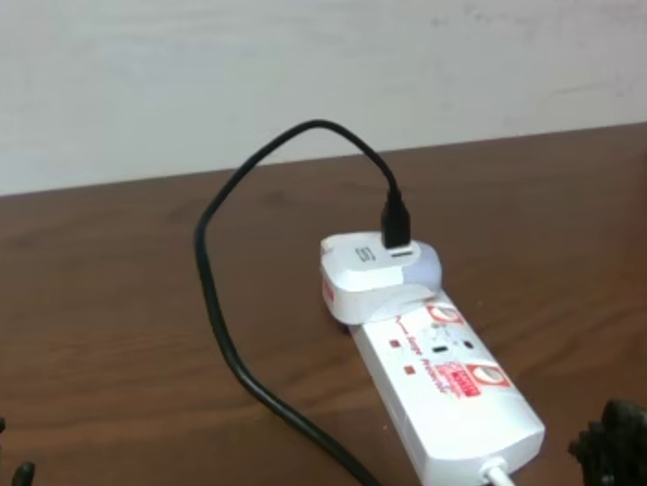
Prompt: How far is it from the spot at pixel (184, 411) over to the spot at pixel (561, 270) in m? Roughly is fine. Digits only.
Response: 0.29

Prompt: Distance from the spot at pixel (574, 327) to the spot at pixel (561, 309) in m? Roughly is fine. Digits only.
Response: 0.02

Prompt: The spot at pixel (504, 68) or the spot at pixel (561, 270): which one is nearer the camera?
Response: spot at pixel (561, 270)

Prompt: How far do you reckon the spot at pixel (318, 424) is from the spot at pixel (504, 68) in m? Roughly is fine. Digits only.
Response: 0.48

